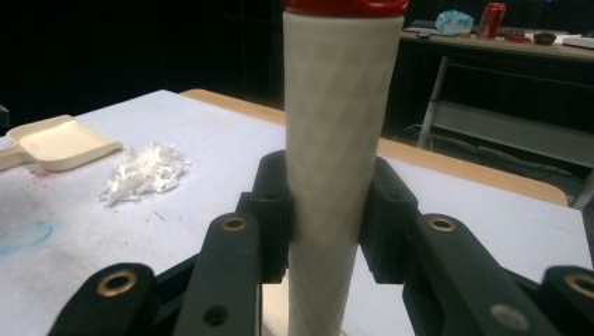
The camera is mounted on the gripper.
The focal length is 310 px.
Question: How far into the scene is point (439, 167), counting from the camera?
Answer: About 0.487 metres.

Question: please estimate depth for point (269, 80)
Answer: Estimated at 1.776 metres.

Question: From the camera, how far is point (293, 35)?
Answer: The camera is 0.065 metres from point (293, 35).

